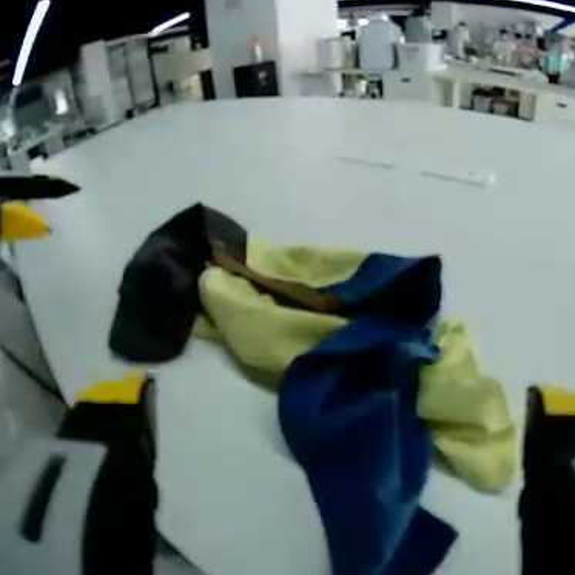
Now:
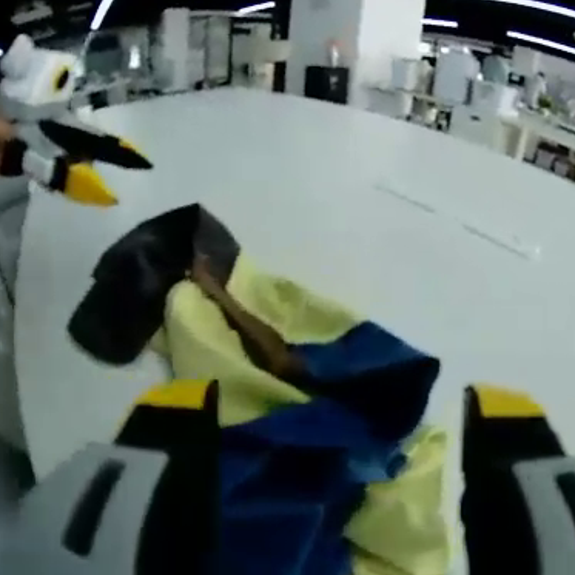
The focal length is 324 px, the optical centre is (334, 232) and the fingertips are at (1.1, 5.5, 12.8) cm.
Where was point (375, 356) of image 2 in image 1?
[388, 271]
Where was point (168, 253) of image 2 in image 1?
[187, 249]
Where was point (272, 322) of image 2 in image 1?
[295, 279]
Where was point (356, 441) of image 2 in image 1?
[398, 332]
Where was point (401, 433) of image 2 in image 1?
[428, 317]
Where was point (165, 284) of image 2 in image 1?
[193, 276]
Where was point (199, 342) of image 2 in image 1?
[245, 309]
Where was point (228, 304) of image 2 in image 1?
[253, 276]
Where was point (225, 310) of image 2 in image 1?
[253, 281]
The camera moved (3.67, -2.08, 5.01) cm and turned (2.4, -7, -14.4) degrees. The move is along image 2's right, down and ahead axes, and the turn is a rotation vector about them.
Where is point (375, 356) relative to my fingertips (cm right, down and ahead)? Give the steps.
Match in image 1: (388, 271)
Lens distortion: too large to triangulate
Estimated depth ~ 18.6 cm
Right of the camera ~ 2.5 cm
Down from the camera ~ 7.6 cm
Offset = (right, down, depth) - fingertips = (2.5, 7.6, 18.6) - (1.1, 5.5, 12.8) = (1.4, 2.1, 5.8) cm
Between the fingers? no
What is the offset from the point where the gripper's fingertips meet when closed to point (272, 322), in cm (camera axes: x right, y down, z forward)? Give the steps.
Match in image 1: (295, 279)
Lens distortion: small
With the camera's turn undone = (295, 279) rotated by (-2.4, 7, 14.4) degrees = (322, 286)
Parallax in x = 322 - 272 = 50 px
Pixels from centre = 322 - 334 = -12 px
Depth = (focal length * move right - pixels from centre * move ahead) / parallax = (324 * 3.67 - (-12) * 5.01) / 50 = (1189.08 - (-60.12)) / 50 = 1249.2 / 50 = 25.0 cm
Right of the camera ~ -5.0 cm
Down from the camera ~ 7.3 cm
Offset = (right, down, depth) - fingertips = (-5.0, 7.3, 25.0) - (1.1, 5.5, 12.8) = (-6.1, 1.8, 12.2) cm
Between the fingers? no
